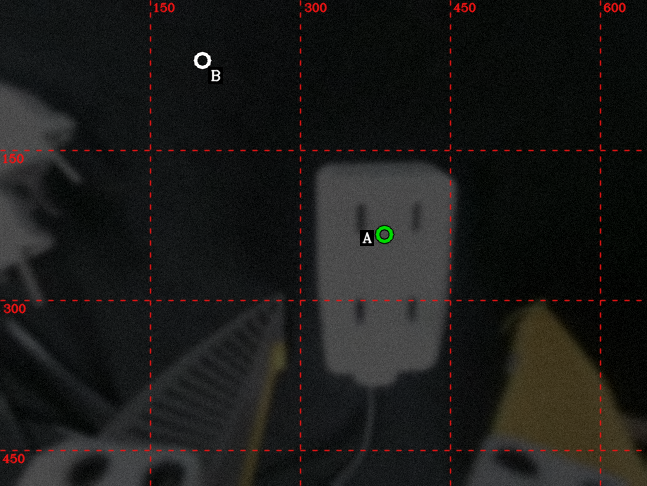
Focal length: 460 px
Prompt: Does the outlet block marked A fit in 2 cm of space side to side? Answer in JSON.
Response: {"result": false}

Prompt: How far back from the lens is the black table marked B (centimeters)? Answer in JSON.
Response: {"result_cm": 11.7}

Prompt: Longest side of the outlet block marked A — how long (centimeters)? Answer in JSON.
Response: {"result_cm": 5.9}

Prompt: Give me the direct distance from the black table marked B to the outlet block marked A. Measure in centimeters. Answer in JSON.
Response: {"result_cm": 6.4}

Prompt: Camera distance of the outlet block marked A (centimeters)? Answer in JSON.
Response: {"result_cm": 10.8}

